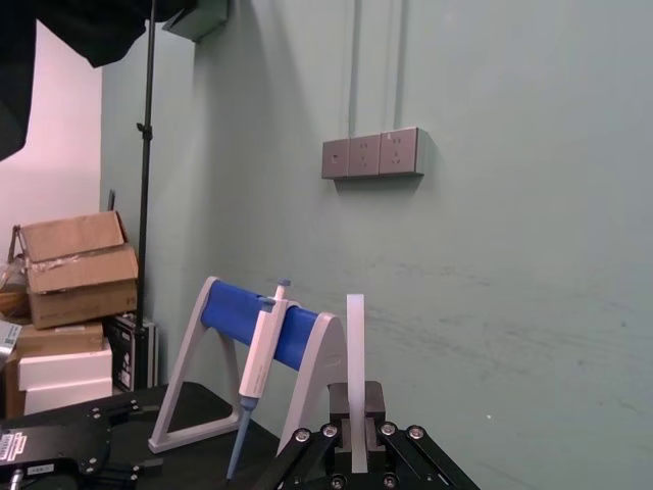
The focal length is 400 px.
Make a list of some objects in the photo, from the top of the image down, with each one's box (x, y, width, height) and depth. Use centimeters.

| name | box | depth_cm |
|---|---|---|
| grey wall socket | [380, 128, 48, 48] | 77.1 |
| grey wall socket | [347, 135, 34, 43] | 84.2 |
| grey wall socket | [321, 139, 29, 40] | 90.4 |
| cardboard box | [17, 211, 121, 118] | 162.1 |
| white pipette | [227, 280, 64, 204] | 48.0 |
| cardboard box | [3, 323, 100, 96] | 157.5 |
| white box | [18, 340, 94, 51] | 147.0 |
| white box | [24, 377, 88, 37] | 148.4 |
| black cloth | [0, 383, 279, 107] | 59.3 |

